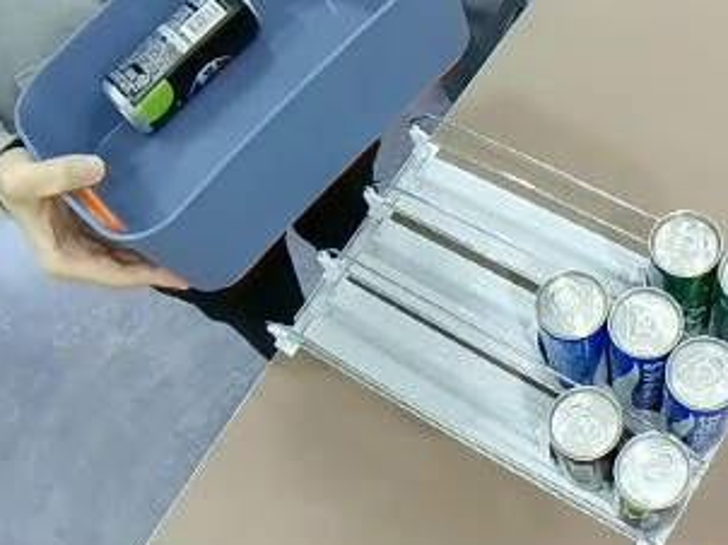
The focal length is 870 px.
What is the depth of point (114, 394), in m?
1.805
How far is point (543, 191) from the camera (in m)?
0.784
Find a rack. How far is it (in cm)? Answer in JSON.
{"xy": [418, 312], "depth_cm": 75.7}
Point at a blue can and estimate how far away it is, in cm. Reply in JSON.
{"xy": [572, 300], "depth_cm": 59.2}
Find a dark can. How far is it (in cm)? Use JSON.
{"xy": [213, 27], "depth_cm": 56.1}
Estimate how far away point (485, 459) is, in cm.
70.4
